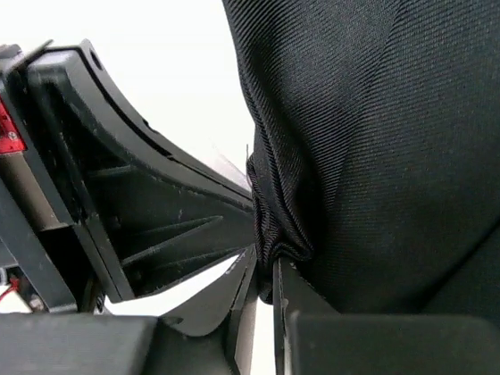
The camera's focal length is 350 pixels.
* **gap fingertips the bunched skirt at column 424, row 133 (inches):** 3
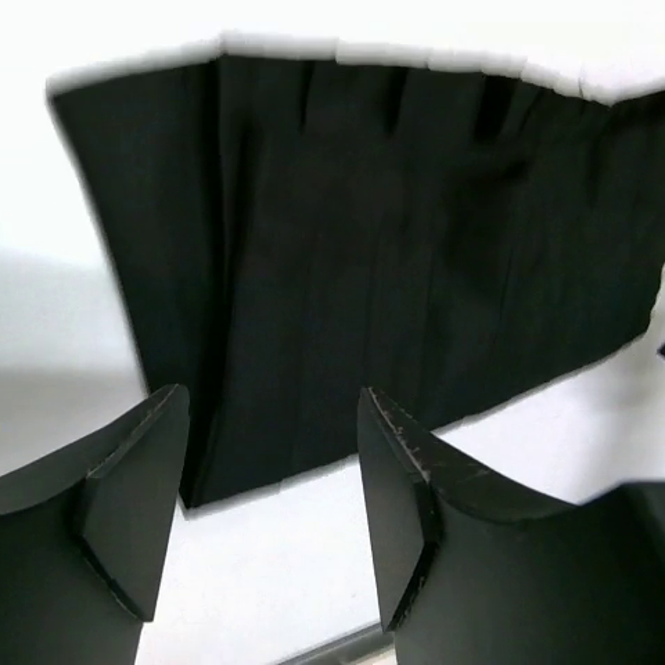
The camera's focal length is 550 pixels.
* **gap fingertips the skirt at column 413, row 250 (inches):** 7
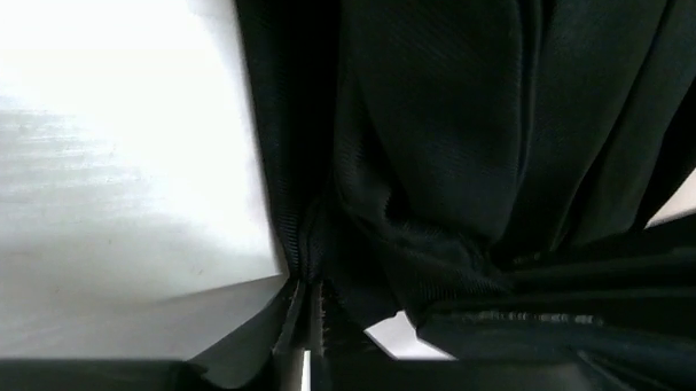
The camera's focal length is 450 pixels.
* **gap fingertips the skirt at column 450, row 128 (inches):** 3
